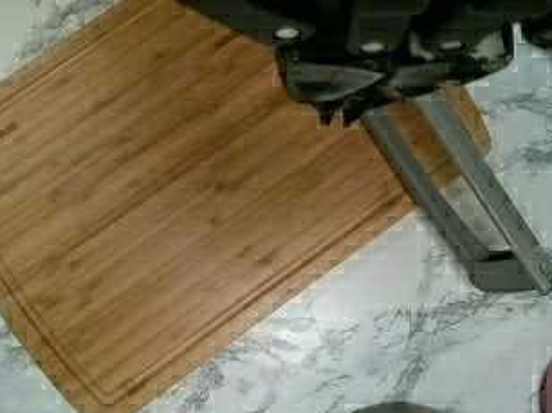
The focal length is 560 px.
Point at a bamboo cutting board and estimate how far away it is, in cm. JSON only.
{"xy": [152, 217], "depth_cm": 46.2}
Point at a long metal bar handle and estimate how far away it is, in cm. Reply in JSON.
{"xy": [426, 190], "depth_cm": 44.0}
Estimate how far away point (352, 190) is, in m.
0.460
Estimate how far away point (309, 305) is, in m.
0.468
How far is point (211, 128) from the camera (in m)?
0.471
